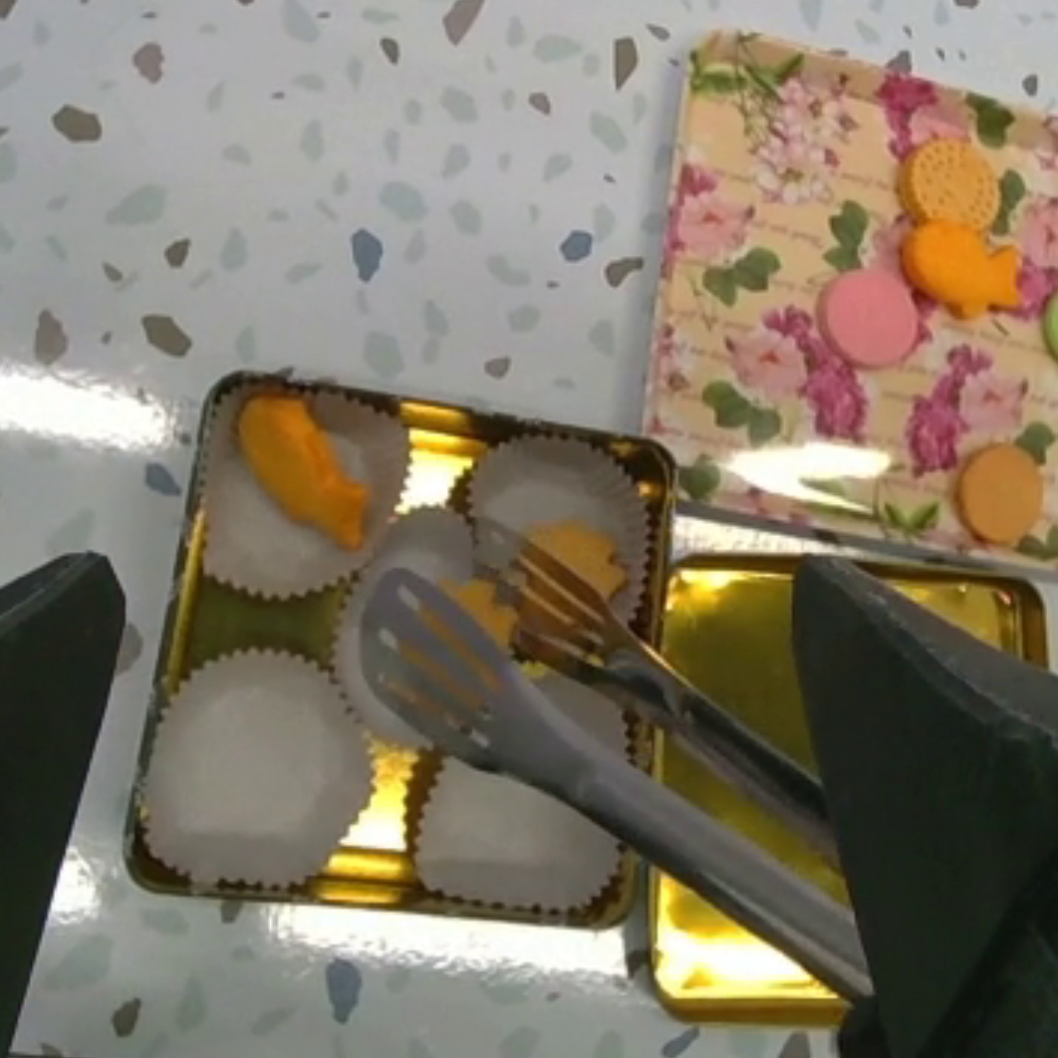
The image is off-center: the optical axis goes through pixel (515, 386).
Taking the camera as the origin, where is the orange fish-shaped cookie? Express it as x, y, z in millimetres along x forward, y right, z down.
[414, -75, 29]
